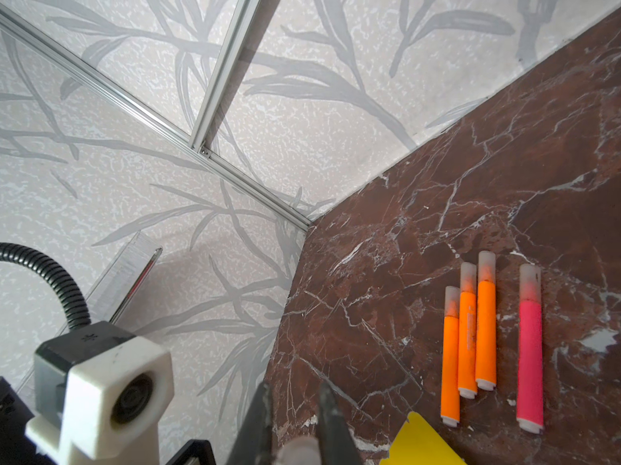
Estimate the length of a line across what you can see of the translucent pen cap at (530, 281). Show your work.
True span ≈ 3.3 cm
Opposite edges: (530, 264), (530, 300)
Apparent span = 300 - 264 = 36 px
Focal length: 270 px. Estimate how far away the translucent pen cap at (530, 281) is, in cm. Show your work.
Depth = focal length · true span / apparent span = 270 · 3.3 / 36 = 24.8 cm
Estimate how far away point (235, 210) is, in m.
0.776
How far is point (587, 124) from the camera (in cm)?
28.4
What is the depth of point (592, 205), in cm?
24.8
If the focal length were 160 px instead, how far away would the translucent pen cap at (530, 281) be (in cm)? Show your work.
Depth = focal length · true span / apparent span = 160 · 3.3 / 36 = 14.7 cm
